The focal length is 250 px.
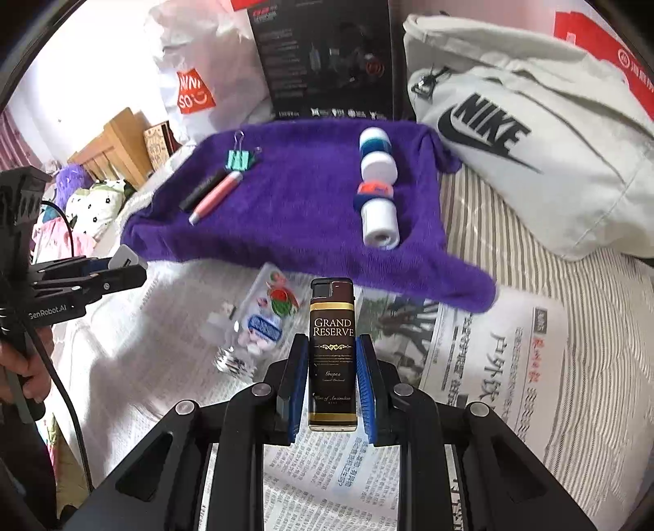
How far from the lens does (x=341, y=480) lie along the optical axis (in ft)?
0.388

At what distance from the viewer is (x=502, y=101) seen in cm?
15.6

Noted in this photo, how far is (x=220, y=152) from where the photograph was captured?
1.072ft

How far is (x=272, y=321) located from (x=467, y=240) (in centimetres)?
18.0

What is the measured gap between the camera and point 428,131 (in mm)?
234

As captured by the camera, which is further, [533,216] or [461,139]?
[461,139]

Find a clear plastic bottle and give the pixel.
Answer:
(262,319)

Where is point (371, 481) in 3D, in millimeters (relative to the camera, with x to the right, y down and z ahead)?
(24, 126, 116)

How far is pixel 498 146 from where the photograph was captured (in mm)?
182

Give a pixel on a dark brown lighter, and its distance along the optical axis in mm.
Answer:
(331, 352), 116 mm

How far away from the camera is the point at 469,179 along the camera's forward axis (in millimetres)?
247

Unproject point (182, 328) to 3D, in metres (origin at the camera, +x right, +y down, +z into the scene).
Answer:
(-0.135, 0.045, 0.196)

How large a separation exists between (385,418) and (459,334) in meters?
0.120

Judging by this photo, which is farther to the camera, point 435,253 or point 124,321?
point 124,321

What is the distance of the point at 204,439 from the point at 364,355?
0.226ft

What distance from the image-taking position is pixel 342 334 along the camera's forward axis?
12.0 cm

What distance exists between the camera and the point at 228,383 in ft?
0.542

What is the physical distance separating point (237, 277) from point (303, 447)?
151mm

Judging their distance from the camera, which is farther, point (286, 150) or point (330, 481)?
point (286, 150)
